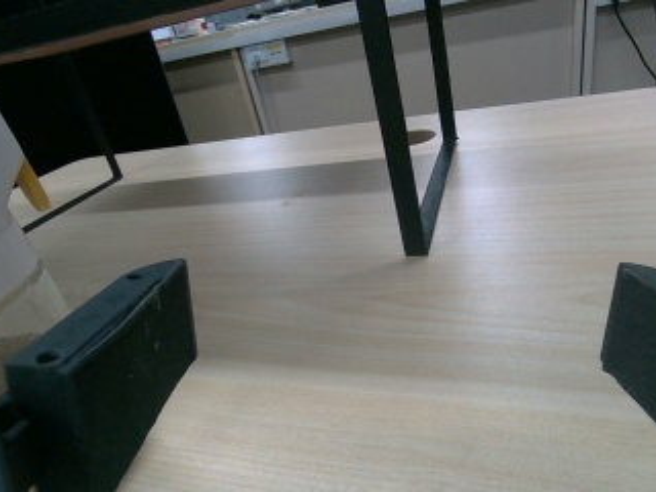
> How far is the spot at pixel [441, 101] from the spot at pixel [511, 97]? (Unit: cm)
My estimate is 108 cm.
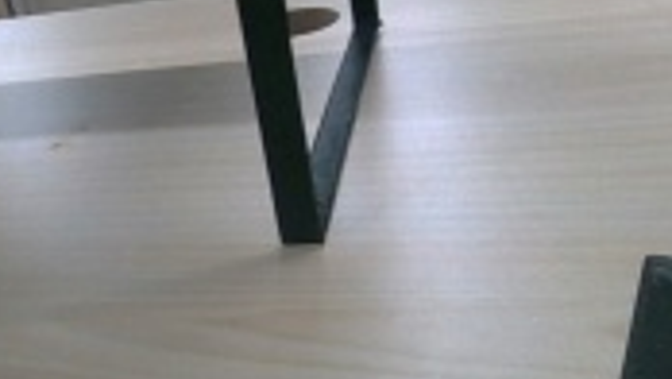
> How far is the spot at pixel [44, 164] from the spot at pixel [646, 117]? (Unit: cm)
My estimate is 26 cm.
